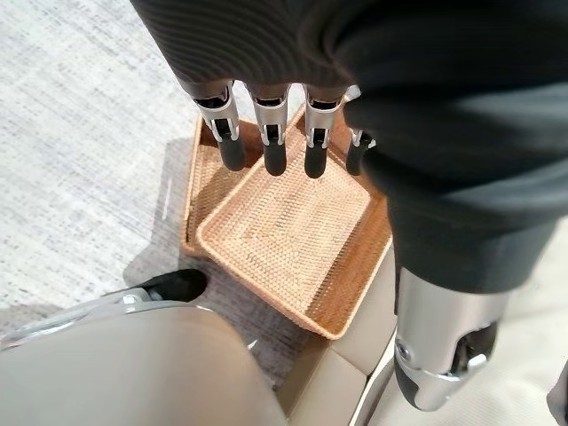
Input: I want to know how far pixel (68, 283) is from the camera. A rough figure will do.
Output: About 536 mm.
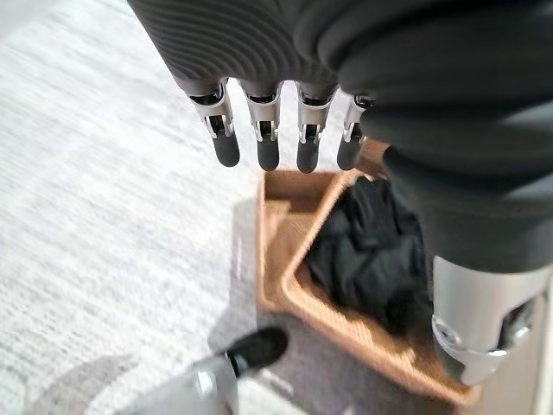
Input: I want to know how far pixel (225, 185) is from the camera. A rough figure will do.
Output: About 691 mm.
